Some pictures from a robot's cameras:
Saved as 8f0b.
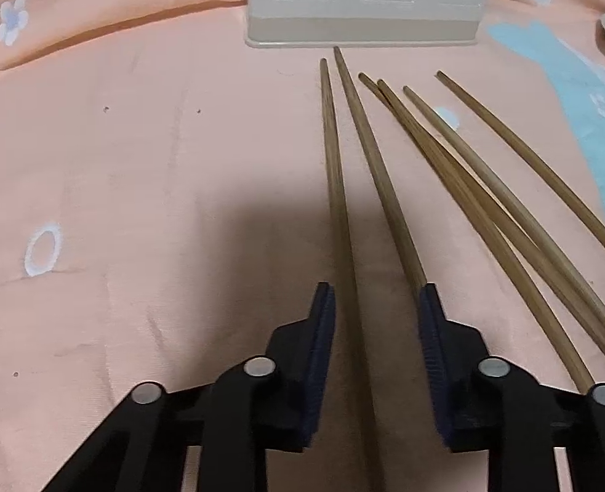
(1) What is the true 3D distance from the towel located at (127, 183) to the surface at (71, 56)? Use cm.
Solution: 16.9
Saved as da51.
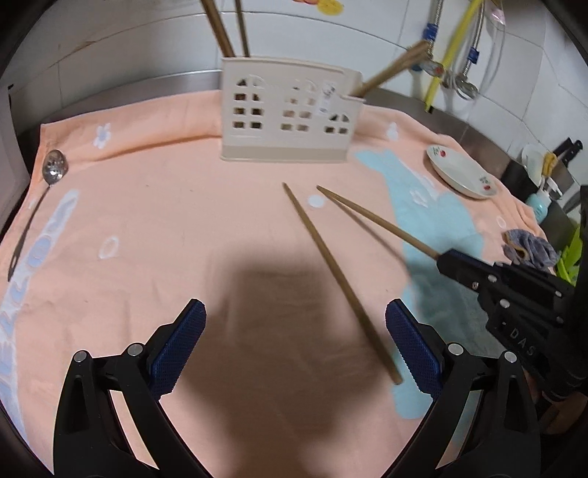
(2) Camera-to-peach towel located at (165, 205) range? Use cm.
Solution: 21.7
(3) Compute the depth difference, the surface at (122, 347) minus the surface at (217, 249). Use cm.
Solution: -7.6
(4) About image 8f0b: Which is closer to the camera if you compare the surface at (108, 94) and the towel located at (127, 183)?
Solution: towel located at (127, 183)
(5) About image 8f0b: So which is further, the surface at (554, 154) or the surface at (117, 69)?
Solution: surface at (117, 69)
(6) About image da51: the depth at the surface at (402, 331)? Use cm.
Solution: 8.9
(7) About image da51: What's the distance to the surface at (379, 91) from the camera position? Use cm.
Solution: 35.6
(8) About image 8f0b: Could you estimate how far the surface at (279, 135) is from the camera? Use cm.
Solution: 19.4
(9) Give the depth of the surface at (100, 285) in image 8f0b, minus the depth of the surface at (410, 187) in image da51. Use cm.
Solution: -17.9
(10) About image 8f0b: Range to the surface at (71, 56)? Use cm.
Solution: 24.0
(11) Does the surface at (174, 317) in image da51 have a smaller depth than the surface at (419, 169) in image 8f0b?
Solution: Yes
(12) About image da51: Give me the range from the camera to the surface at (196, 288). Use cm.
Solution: 16.4
